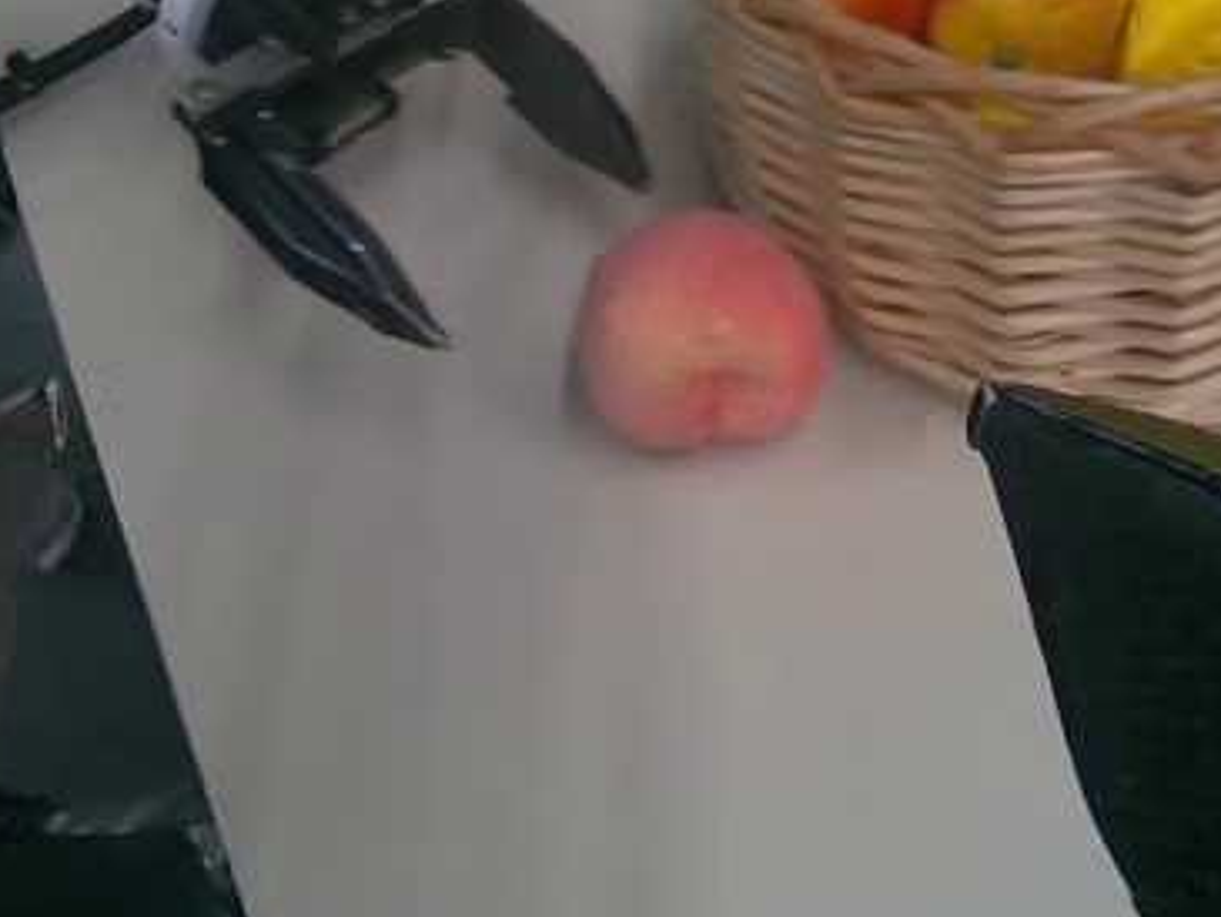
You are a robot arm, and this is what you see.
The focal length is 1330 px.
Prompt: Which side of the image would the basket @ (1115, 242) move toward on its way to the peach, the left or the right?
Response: left

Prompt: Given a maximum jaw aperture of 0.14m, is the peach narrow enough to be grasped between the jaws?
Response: yes

